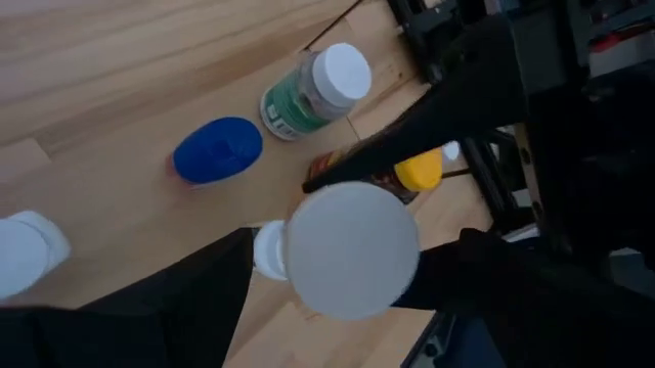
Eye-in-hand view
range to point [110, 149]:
0.265 metres.
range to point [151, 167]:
0.281 metres.
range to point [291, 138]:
0.348 metres.
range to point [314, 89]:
0.270 metres.
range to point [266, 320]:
0.368 metres.
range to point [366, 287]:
0.109 metres.
